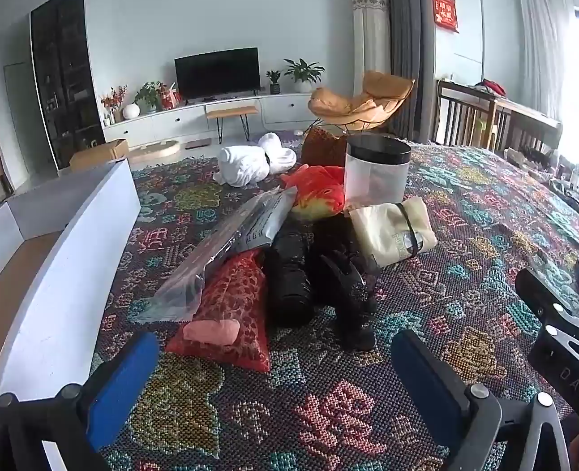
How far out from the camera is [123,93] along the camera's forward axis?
7.832 feet

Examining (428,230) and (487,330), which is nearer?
(487,330)

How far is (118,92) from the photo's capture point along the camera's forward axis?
234.9cm

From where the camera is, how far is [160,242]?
36.8 cm

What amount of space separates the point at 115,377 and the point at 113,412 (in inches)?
0.47

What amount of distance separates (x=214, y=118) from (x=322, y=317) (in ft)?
9.240

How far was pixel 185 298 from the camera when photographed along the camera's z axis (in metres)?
0.219

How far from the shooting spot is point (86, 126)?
2372 mm

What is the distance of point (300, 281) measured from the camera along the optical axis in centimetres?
24.7

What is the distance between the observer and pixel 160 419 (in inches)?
6.62

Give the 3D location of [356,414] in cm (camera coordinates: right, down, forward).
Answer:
(5.4, 13.7, 17.7)

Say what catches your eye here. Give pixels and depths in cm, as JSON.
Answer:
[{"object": "white open box", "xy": [45, 267], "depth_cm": 16.7}, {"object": "pink roll", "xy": [211, 331], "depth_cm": 20.2}, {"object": "red patterned pouch", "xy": [233, 311], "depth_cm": 21.5}, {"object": "black lid", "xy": [378, 150], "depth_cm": 30.6}, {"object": "orange-red plush fish", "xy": [321, 193], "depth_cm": 32.4}, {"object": "patterned cloth", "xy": [314, 414], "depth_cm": 17.9}]

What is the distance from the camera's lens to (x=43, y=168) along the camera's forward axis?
2.458 m

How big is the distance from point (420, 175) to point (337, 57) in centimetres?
286.0

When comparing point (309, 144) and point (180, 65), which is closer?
point (309, 144)

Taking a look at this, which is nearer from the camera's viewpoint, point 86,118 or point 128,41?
point 128,41

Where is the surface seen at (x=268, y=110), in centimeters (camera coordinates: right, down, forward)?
(-20.7, -132.9, 271.7)

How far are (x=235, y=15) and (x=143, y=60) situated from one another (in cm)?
110.2
